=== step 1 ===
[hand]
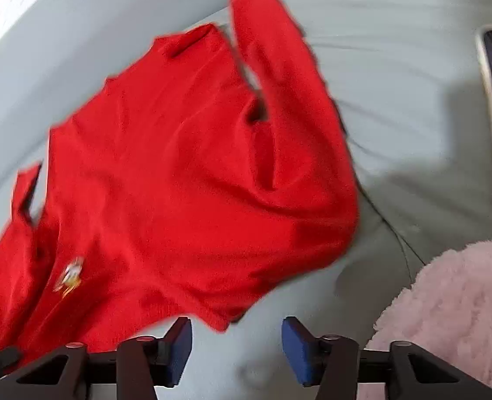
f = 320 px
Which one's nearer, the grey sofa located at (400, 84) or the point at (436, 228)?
point at (436, 228)

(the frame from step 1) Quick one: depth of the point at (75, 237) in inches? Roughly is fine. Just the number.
14

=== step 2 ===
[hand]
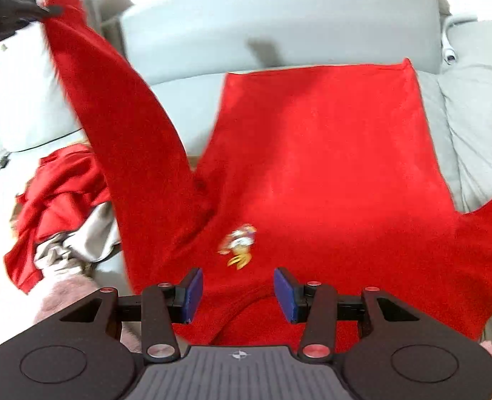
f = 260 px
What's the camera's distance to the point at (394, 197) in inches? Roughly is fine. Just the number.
11

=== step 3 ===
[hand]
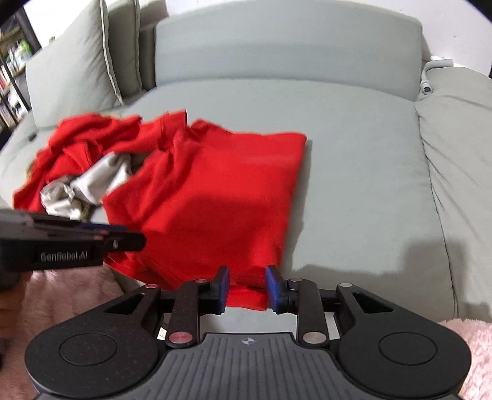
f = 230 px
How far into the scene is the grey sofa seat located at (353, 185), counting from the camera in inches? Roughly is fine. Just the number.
11

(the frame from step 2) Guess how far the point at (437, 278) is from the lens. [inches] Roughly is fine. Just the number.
8

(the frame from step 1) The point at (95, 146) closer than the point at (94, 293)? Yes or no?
no

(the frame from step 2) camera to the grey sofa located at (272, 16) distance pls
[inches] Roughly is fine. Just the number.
20

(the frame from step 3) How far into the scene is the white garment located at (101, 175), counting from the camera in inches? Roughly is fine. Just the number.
12

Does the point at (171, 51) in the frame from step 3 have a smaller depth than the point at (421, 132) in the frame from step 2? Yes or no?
no

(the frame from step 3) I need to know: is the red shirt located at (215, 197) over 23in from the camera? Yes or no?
no

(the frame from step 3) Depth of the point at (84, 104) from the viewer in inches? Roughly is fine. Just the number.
23

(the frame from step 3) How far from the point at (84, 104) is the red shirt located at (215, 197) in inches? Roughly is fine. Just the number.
28

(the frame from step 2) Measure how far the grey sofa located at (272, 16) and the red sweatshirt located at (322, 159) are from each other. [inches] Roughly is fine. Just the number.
16

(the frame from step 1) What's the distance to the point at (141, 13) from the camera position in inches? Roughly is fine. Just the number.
20

